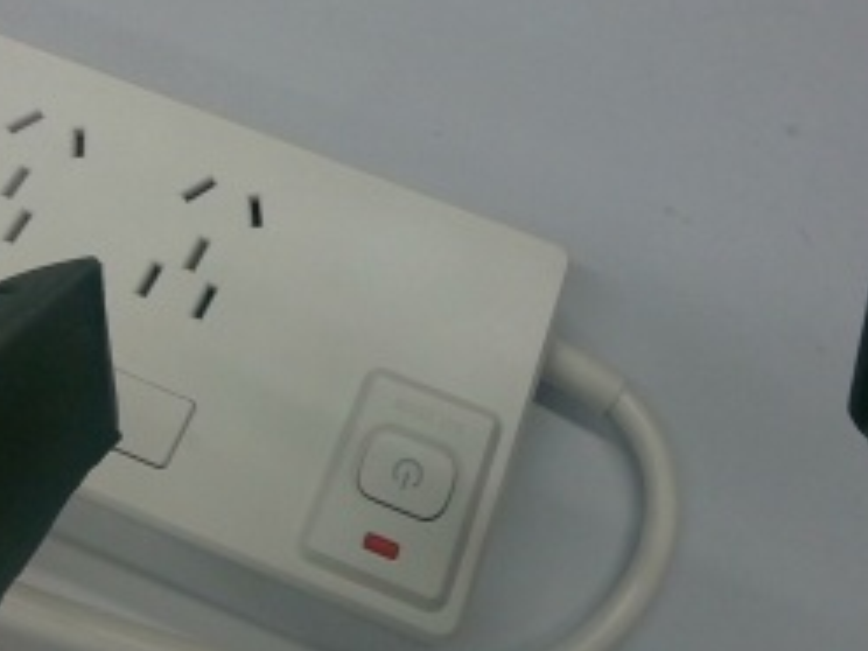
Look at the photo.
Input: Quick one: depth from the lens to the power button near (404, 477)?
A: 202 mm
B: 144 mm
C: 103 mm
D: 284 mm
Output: B
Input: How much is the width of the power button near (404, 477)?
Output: 18 mm.
